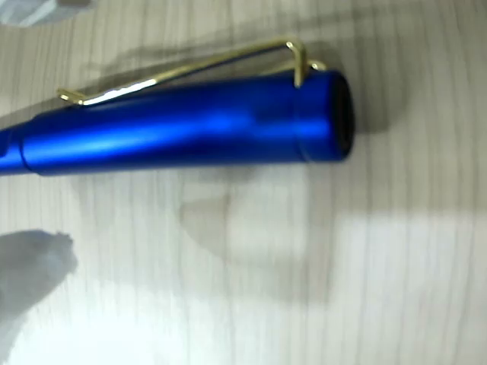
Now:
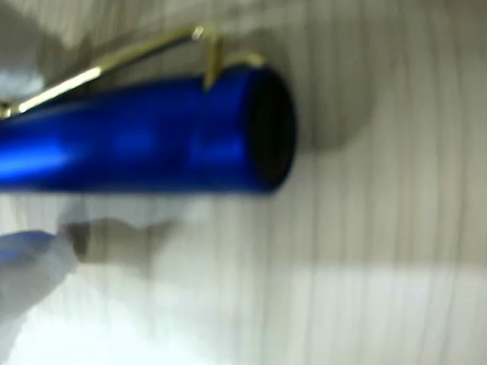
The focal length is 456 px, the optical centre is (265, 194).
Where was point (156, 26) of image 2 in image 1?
[227, 35]
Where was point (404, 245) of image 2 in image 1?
[435, 198]
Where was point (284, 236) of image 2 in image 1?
[346, 197]
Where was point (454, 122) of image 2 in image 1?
[465, 109]
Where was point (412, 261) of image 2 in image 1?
[441, 209]
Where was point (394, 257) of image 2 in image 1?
[428, 207]
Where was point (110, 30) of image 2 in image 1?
[182, 36]
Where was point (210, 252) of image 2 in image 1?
[284, 214]
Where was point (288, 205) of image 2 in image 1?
[347, 173]
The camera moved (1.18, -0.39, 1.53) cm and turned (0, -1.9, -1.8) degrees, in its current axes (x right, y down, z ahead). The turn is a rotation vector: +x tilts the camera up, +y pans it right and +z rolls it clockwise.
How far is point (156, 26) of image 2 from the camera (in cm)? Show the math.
Same point in image 1: (227, 35)
Lens distortion: too large to triangulate
Depth ~ 5.6 cm
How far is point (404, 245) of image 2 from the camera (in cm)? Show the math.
Same point in image 1: (435, 198)
Lens distortion: too large to triangulate
Depth ~ 4.4 cm
